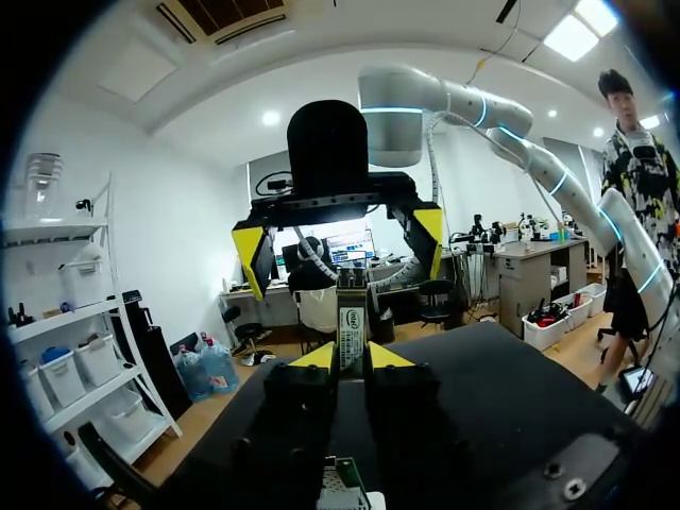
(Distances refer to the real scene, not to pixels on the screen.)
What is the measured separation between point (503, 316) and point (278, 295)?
280.8 centimetres

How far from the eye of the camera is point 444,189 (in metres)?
2.81

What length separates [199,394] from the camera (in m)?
1.32

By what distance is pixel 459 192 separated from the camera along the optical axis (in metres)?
2.78

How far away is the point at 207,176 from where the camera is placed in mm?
2385

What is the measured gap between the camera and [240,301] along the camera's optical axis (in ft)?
9.26

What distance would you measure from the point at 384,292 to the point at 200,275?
2.19 meters

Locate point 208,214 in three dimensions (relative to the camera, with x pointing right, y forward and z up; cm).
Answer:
(-181.0, 240.5, 58.6)

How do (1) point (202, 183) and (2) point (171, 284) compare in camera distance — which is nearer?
(2) point (171, 284)

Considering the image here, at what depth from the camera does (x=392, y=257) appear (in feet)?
8.66

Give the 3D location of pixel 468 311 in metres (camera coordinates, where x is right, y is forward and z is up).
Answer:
(1.411, 2.371, -0.624)

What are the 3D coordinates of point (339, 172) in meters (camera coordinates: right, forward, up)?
(-0.009, 0.179, 0.074)

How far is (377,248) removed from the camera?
2859 mm

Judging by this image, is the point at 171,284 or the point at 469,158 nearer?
the point at 171,284

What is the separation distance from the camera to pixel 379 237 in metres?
2.85

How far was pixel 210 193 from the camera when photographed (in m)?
2.46

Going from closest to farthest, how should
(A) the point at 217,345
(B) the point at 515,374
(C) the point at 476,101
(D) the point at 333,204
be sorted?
(D) the point at 333,204, (C) the point at 476,101, (B) the point at 515,374, (A) the point at 217,345

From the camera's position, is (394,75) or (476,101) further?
(476,101)

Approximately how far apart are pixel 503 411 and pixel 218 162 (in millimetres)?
3522

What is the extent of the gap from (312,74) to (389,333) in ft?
8.33

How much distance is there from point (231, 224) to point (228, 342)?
5.406 ft

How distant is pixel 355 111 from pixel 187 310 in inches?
97.10

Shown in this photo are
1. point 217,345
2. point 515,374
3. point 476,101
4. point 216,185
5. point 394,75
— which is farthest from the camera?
point 216,185
